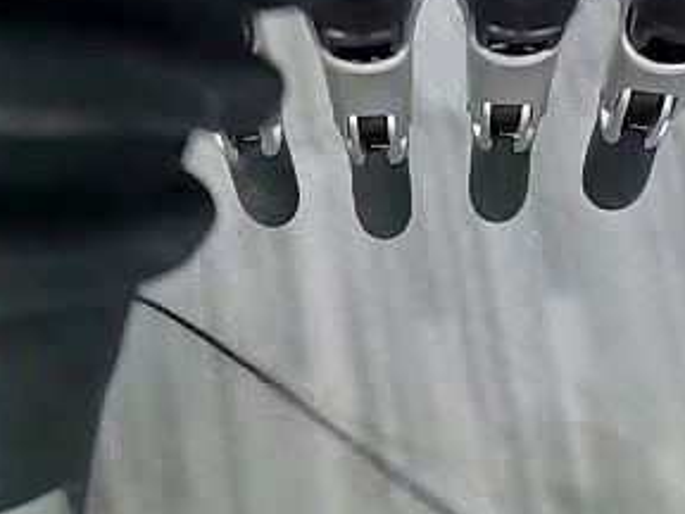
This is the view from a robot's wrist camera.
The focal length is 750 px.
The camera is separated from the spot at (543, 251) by 67.8 centimetres.
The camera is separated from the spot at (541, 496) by 60.5 centimetres.
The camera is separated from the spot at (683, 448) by 59.7 centimetres.
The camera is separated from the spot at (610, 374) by 62.9 centimetres.
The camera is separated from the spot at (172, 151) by 6.4 centimetres.
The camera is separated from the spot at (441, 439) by 63.9 centimetres.
